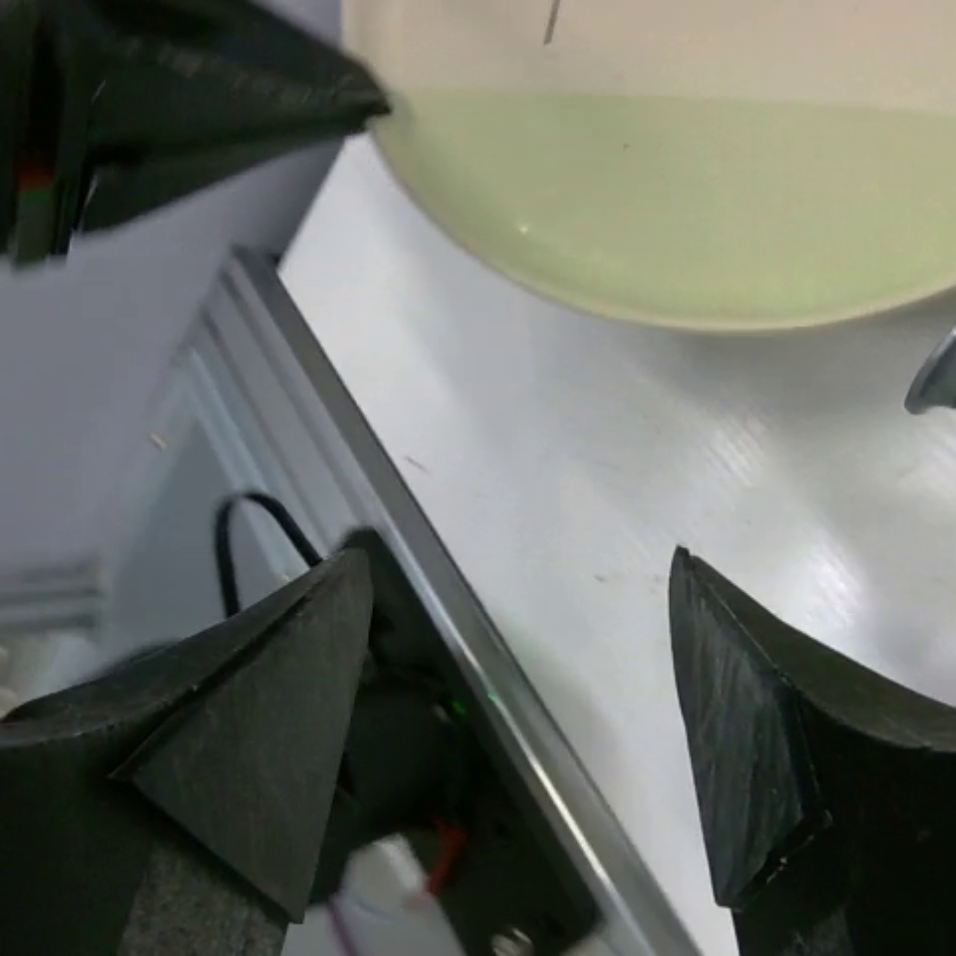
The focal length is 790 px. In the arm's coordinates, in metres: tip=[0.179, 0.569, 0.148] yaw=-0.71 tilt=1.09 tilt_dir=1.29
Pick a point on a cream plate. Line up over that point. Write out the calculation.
Cream plate: at (694, 164)
Going straight down, the gripper lands at: (780, 553)
Offset right in the image: about 0.013 m (measured parallel to the ground, though from here the point appears left of the landing spot)
Offset up in the image: about 0.094 m
Image right, in the arm's axes = (cos(yaw), sin(yaw)) = (cos(-0.71), sin(-0.71)) = (0.758, -0.652)
Image up, in the arm's axes = (-sin(yaw), cos(yaw)) = (0.652, 0.758)
Move = offset right * image right + offset up * image up = 0.013 * (0.758, -0.652) + 0.094 * (0.652, 0.758) = (0.071, 0.063) m
Goal = tip + move = (0.179, 0.569) + (0.071, 0.063) = (0.250, 0.632) m
Length of the move = sqrt(0.071^2 + 0.063^2) = 0.095 m
Lined up before moving (within 0.02 m)? 0.095 >= 0.02, so no
